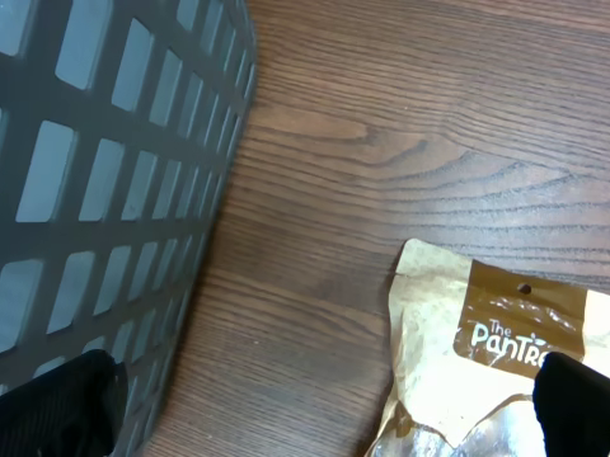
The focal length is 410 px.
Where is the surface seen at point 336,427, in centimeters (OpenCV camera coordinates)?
(2.1, 13.7, 28.2)

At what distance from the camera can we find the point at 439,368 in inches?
9.32

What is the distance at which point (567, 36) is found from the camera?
0.254 m

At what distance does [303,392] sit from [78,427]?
0.221 metres

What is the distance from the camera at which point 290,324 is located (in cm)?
28.7

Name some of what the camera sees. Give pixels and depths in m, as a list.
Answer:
- brown snack bag [519,331]: 0.233 m
- grey basket [60,165]: 0.116 m

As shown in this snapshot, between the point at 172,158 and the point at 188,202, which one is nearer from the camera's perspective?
the point at 172,158

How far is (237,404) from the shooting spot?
0.295m

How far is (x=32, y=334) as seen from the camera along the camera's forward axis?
127 millimetres

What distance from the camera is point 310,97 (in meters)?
0.283

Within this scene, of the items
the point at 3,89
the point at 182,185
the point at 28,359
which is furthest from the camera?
the point at 182,185

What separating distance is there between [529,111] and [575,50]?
0.153ft

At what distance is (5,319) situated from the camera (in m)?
0.113

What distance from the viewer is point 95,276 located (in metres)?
0.153

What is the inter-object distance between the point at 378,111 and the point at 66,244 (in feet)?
0.683

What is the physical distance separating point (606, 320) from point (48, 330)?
0.281m

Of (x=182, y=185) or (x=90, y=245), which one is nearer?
(x=90, y=245)

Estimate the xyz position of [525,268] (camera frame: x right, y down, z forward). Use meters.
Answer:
(0.141, 0.026, 0.259)
